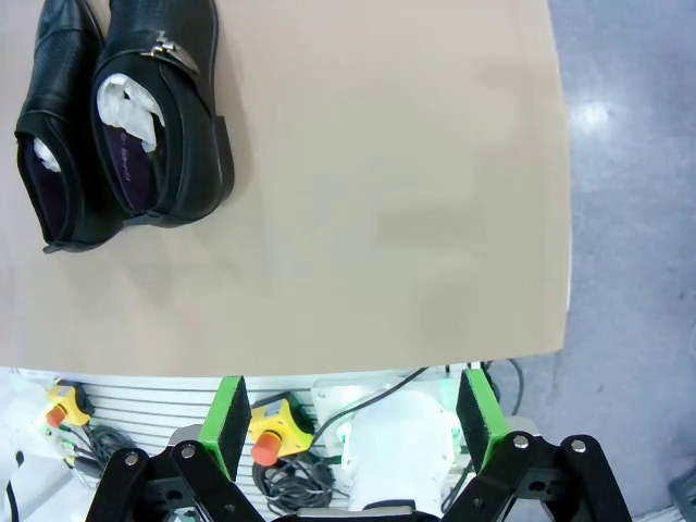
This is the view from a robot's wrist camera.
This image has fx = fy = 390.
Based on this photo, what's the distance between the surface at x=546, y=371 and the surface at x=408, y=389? About 1.102 meters.
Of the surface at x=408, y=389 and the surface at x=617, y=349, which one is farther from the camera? The surface at x=617, y=349.
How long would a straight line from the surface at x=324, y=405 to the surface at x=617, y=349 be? About 1.320 meters.
